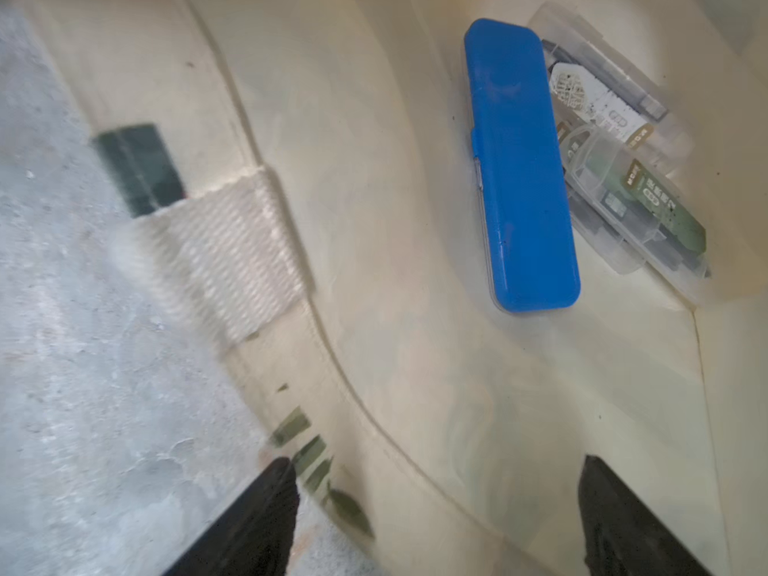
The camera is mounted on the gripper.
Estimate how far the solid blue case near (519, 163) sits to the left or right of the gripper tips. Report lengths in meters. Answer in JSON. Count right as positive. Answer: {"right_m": 0.046}
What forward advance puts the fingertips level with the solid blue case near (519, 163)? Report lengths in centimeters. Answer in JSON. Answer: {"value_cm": 14.5}
